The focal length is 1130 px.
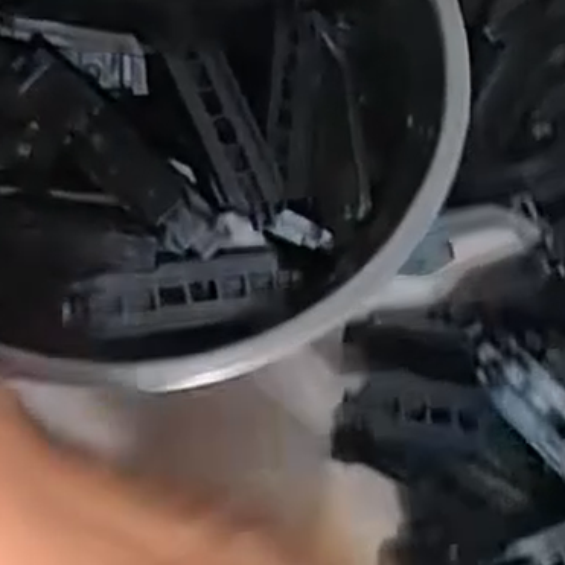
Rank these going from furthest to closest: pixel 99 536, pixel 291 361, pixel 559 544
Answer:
pixel 291 361
pixel 559 544
pixel 99 536

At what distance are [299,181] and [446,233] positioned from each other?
56 mm

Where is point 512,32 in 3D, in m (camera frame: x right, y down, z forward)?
(0.081, -0.088, 0.394)

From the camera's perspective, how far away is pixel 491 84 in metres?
0.387

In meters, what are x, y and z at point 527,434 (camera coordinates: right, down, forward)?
(0.074, 0.046, 0.340)

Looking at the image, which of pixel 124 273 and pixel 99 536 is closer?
pixel 99 536

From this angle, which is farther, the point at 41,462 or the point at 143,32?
the point at 143,32

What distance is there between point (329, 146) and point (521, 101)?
0.077 m

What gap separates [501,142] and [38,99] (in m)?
0.150

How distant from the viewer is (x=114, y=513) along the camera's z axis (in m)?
0.241

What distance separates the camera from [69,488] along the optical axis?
0.241 m

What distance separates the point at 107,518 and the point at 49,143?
15.1cm

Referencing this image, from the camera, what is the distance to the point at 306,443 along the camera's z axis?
1.166 feet

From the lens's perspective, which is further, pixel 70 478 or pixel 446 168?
pixel 446 168

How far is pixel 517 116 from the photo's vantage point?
0.379 meters

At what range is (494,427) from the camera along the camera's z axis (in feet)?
1.115

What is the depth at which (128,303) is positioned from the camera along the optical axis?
328mm

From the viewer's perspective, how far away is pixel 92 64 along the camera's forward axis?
1.139 ft

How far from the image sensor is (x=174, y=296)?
333 millimetres

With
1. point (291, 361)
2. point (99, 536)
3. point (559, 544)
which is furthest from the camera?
point (291, 361)

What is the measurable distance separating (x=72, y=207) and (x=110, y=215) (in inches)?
0.45

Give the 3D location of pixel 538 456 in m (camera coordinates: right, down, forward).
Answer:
(0.077, 0.052, 0.340)

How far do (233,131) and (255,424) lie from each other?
0.292 feet
